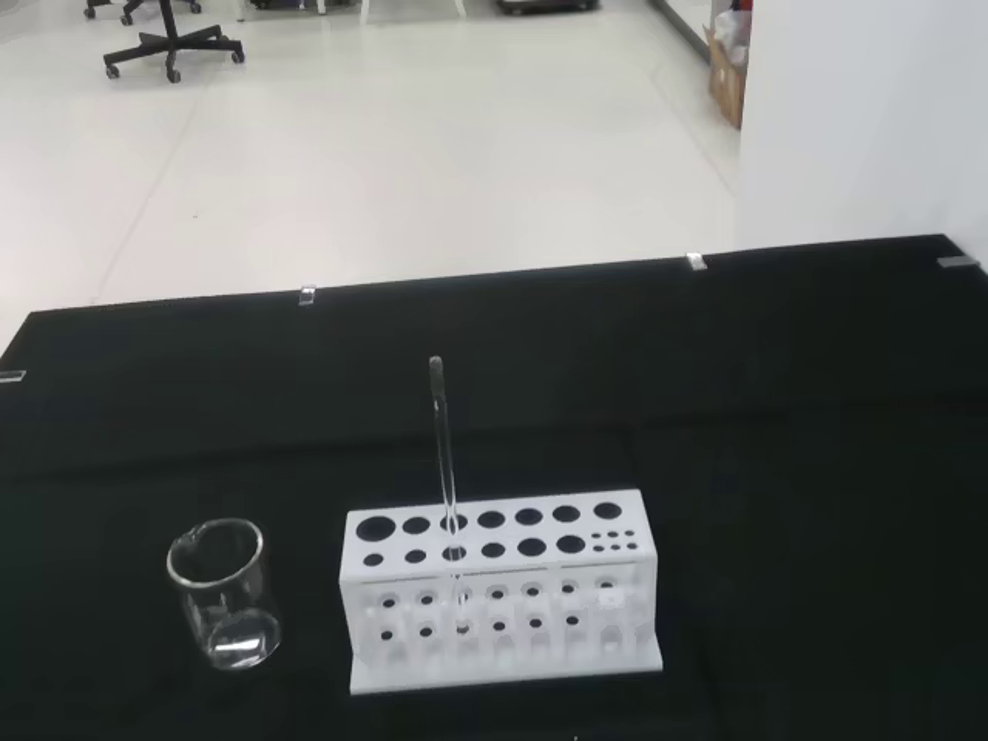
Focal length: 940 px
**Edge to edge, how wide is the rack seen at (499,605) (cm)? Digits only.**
13.2

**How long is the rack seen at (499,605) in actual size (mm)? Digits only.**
228

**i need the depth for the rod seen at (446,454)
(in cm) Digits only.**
66.3

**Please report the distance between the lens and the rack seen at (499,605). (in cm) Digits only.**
69.8

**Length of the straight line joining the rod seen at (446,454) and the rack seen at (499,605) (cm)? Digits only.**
12.6

